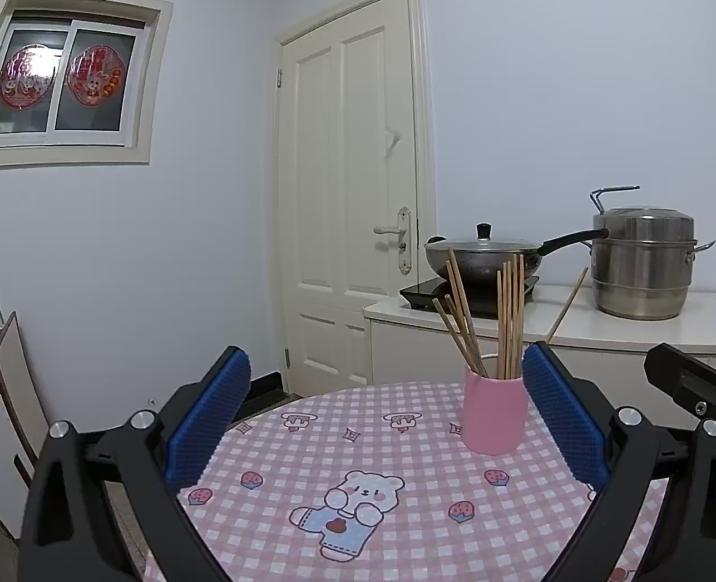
what is distance of point <123, 311> to the camera
(in m) Answer in JSON.
=> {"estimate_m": 1.26}
What distance separates point <563, 208> from the camera? (in m) Answer in JSON.
=> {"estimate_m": 0.91}
What distance separates point <295, 207> from the camera? (in m) Answer in JSON.
=> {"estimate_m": 1.65}
What is the true 3D distance from point <295, 207> to point <123, 311>? (in m) Answer in JSON.
=> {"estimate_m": 0.97}
